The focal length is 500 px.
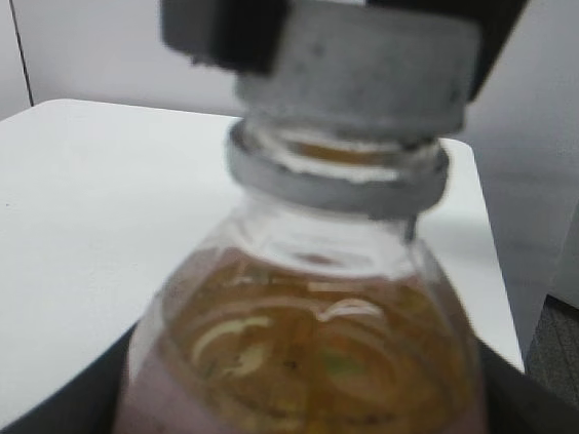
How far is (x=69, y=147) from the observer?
57.3 centimetres

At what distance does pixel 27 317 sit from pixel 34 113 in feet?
1.40

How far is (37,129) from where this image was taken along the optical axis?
61.7cm

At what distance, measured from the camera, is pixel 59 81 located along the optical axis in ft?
2.40

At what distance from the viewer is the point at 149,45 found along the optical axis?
0.66 metres

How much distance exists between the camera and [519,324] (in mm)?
730

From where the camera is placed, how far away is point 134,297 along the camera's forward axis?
35.0cm

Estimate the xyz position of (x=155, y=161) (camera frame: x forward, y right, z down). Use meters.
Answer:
(0.544, -0.145, -0.060)

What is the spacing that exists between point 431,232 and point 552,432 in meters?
0.37

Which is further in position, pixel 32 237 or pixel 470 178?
pixel 470 178

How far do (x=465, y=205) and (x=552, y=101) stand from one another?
20.3cm

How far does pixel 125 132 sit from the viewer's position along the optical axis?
0.61 m

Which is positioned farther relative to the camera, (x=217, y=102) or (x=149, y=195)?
(x=217, y=102)

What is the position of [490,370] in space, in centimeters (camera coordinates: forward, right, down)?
(8.8, 3.4, 2.6)

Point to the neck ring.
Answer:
(337, 181)

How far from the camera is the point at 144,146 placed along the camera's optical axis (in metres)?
0.58

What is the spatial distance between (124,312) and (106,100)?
1.563 ft
